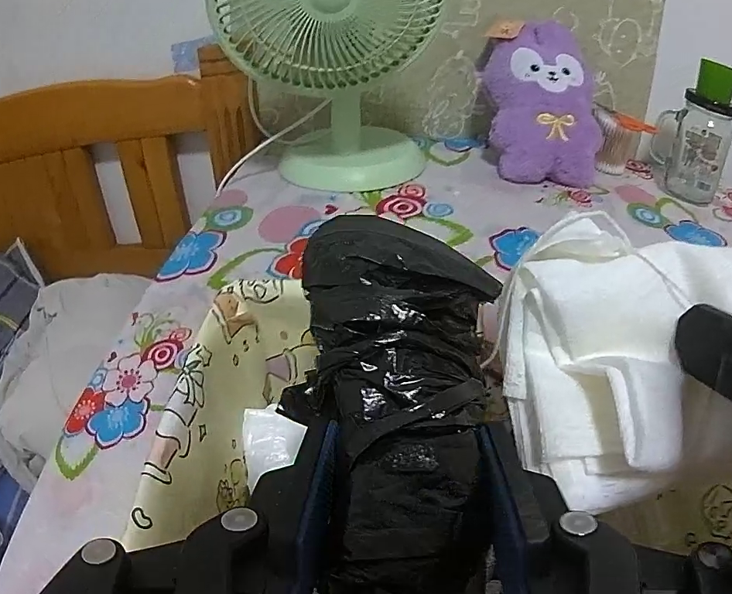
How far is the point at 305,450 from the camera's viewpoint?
0.101 m

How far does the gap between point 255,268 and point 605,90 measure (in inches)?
21.02

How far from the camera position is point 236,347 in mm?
202

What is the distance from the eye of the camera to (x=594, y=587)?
55 millimetres

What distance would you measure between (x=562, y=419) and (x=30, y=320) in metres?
0.742

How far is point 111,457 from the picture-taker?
0.790ft

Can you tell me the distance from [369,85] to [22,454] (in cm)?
50.7

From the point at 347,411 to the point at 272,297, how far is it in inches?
4.08

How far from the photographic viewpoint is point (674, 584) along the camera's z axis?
5.6 centimetres

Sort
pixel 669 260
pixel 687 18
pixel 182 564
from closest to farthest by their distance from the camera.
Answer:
pixel 182 564 < pixel 669 260 < pixel 687 18

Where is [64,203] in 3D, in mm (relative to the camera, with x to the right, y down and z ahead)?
(-531, -166, 704)

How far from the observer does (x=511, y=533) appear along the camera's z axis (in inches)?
2.90

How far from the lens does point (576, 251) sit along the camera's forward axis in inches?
4.51

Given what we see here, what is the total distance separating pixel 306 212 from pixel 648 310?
15.38 inches

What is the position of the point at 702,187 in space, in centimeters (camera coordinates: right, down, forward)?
(41.8, -14.2, 47.9)

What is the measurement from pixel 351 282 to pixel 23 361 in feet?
2.140

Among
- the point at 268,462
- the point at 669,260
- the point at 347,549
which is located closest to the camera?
the point at 347,549

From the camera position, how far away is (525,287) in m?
0.119

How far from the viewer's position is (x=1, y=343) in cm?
58.8

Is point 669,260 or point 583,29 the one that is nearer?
point 669,260

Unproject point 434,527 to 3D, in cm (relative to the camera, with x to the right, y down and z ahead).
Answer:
(1.3, 4.7, 8.9)

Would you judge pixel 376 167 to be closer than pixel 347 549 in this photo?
No

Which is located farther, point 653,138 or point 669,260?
point 653,138
